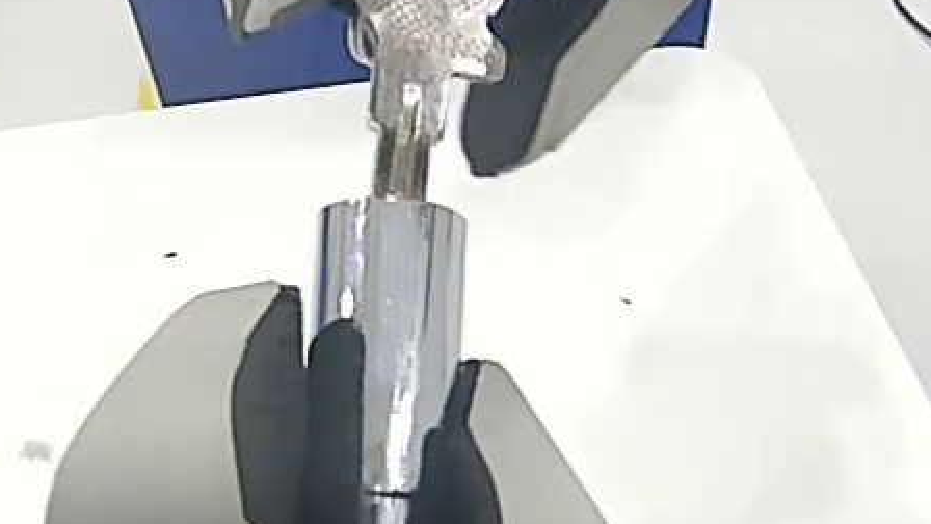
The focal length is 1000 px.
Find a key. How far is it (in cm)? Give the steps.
Pixel: (422, 5)
Endpoints: (356, 41), (495, 41)
Size in the image = 495 − 356 = 139 px
Real size ≈ 1.7 cm
Depth = focal length × real size ÷ size in the image = 1000 × 1.7 ÷ 139 = 12.2 cm
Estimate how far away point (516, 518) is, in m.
0.10
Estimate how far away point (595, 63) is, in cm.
13.5
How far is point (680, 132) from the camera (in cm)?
58.8
